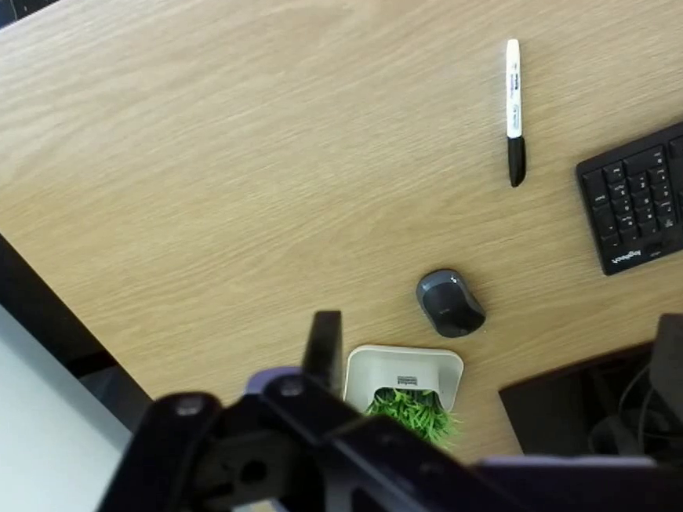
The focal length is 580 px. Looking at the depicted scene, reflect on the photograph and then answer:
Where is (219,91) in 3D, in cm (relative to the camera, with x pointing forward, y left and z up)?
(53.4, 10.9, 14.9)

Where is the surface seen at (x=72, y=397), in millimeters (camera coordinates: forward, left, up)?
(962, 427, -228)

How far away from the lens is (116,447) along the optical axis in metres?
1.02

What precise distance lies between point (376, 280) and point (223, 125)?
23.2 cm

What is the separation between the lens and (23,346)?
905 mm

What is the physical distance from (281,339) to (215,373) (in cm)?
10.5

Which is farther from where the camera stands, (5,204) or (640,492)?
(5,204)

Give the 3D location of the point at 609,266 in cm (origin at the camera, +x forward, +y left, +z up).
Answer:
(60.5, -29.3, -1.1)

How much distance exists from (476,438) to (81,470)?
0.62 meters

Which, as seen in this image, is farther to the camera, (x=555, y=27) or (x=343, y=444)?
(x=555, y=27)

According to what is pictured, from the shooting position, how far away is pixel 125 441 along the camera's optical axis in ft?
3.41

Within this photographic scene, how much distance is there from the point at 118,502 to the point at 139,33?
500 millimetres

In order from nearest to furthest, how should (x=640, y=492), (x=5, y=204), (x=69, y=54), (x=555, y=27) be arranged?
(x=640, y=492) → (x=555, y=27) → (x=69, y=54) → (x=5, y=204)

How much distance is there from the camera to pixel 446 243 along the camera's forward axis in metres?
0.62

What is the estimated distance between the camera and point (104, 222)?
2.041ft

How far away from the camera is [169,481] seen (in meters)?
0.09

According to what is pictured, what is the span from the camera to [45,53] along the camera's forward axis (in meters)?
0.53

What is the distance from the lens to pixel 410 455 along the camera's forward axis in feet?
0.29

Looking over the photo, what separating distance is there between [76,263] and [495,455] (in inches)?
23.77

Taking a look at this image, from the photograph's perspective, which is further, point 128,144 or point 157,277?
point 157,277

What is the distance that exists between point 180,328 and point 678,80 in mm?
590

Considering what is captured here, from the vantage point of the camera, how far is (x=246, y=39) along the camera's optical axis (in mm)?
507

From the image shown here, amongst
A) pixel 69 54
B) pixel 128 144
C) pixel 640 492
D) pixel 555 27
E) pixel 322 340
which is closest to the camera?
pixel 640 492
